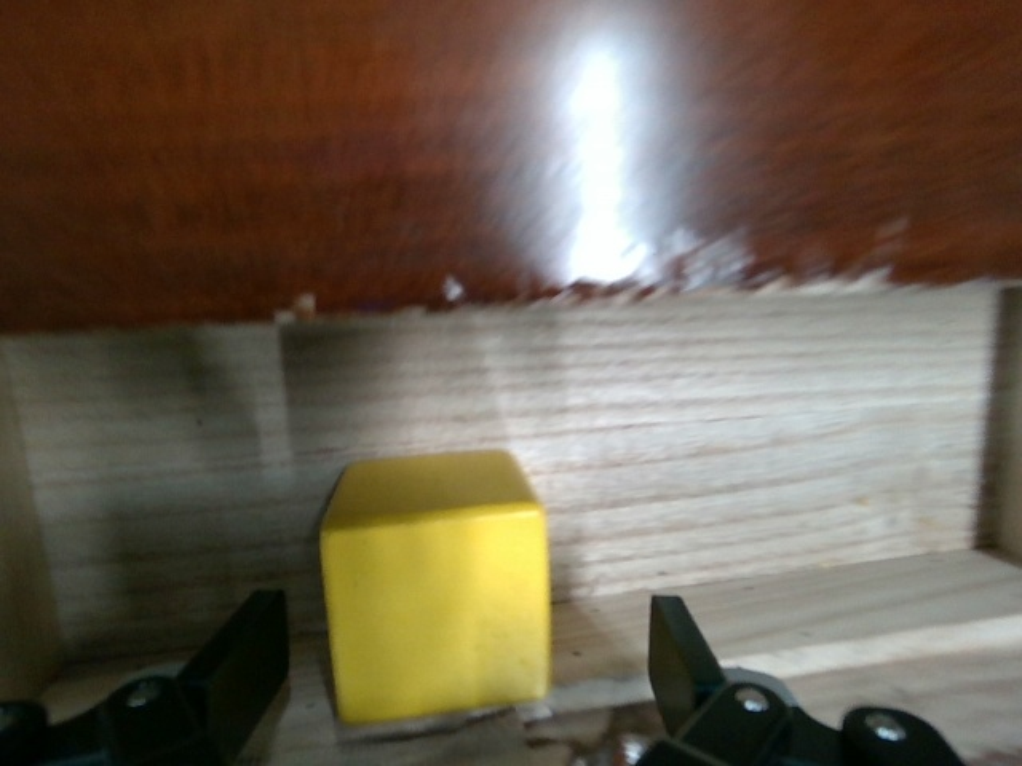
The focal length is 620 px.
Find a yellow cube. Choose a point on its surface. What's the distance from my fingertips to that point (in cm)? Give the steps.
Where the fingertips would meet: pixel (474, 610), depth ~ 16.4 cm
Yellow cube: pixel (435, 538), depth ~ 13.7 cm
Ahead = object depth - fingertip depth = 13.7 - 16.4 = -2.7 cm
Right of the fingertips ~ -0.7 cm
Down from the fingertips ~ -2.6 cm
Distance = sqrt(ahead**2 + right**2 + down**2) = sqrt((-2.7)**2 + (-0.7)**2 + (-2.6)**2) = 3.8 cm
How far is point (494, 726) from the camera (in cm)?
14.4
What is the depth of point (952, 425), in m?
0.208
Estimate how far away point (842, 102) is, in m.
0.096
